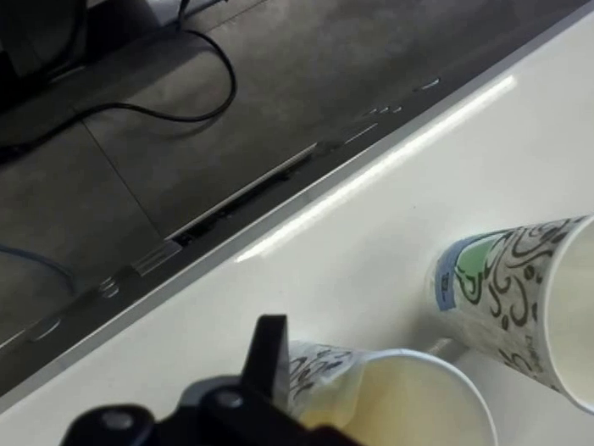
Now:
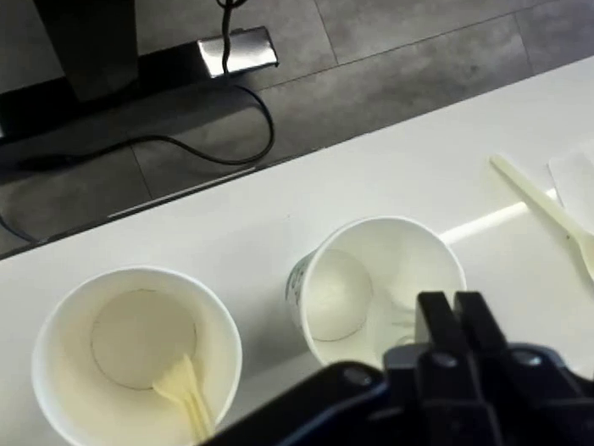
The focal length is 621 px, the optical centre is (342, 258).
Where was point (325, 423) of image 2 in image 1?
on the gripper
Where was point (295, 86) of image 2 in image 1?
[246, 19]
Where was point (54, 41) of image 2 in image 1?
out of view
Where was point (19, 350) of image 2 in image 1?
hidden
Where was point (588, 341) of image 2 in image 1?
out of view
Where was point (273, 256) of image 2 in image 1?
[405, 257]
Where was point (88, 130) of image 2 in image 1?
[30, 111]
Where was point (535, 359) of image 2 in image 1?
on the gripper
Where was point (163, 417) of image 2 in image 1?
out of view
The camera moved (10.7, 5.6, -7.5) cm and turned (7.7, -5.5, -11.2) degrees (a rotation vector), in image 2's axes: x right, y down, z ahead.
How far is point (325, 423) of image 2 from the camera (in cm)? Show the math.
Match in image 1: it moves with the camera, so can't triangulate
Estimated depth ≈ 10.8 cm
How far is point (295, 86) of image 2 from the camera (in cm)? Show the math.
Match in image 1: (246, 19)
Lens distortion: small
Without the rotation = (246, 19) rotated by (-7.7, 5.5, 11.2) degrees = (347, 104)
Parallax in x = 347 − 295 = 52 px
Pixels from centre = 347 − 342 = 5 px
Depth = (focal length × move right − pixels from centre × move ahead) ÷ parallax = (621 × 10.7 − 5 × (-7.5)) ÷ 52 = (6644.7 − (-37.5)) ÷ 52 = 6682.2 ÷ 52 = 128.5 cm
